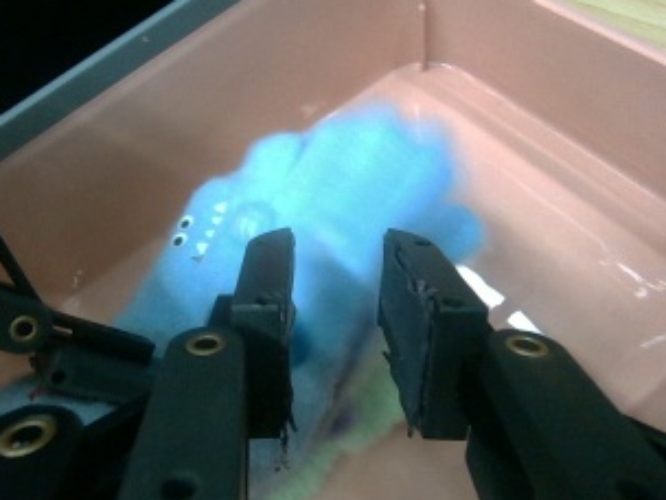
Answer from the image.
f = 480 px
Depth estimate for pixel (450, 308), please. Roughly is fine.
~0.07 m.

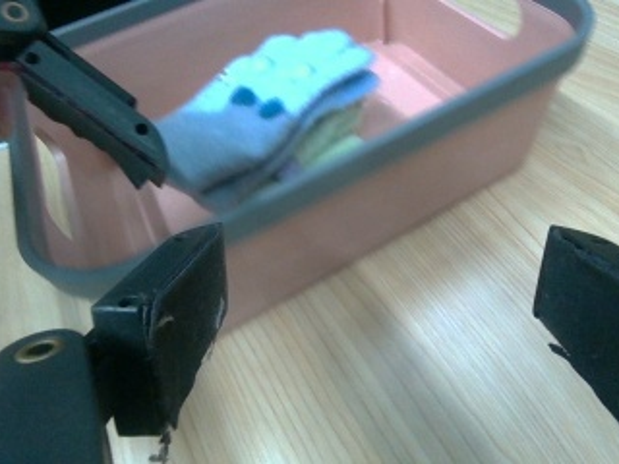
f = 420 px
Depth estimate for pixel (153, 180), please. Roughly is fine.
~0.12 m.

